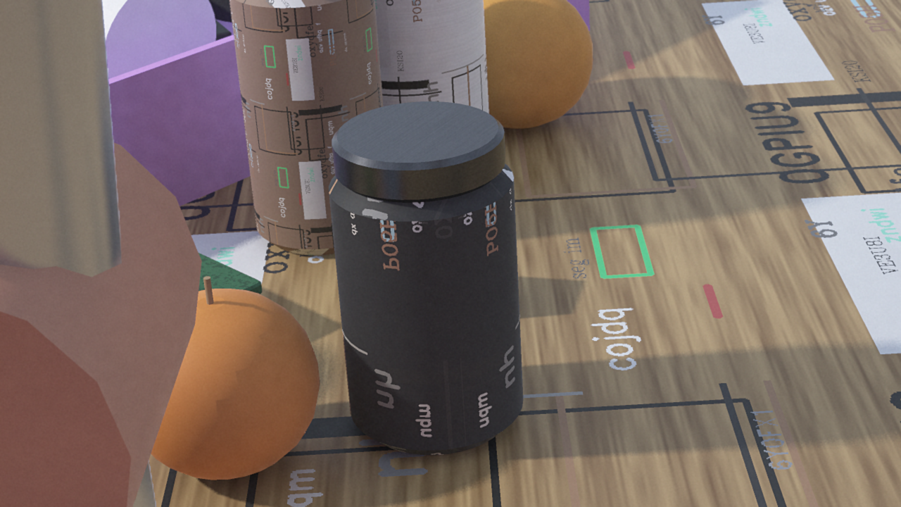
[INFO] true distance the point at <167, 317> to the jar at <427, 275>: 149 millimetres.
[INFO] deeper of the jar at <427, 275> and the point at <167, 317>: The jar at <427, 275>.
[INFO] farther of the point at <135, 181> and the point at <81, 162>: The point at <135, 181>.
[INFO] range to the point at <182, 98>: 823 millimetres.
[INFO] camera-nearest of the point at <693, 37> and the point at <303, 417>: The point at <303, 417>.
[INFO] camera range to the point at <419, 263>: 580 millimetres.
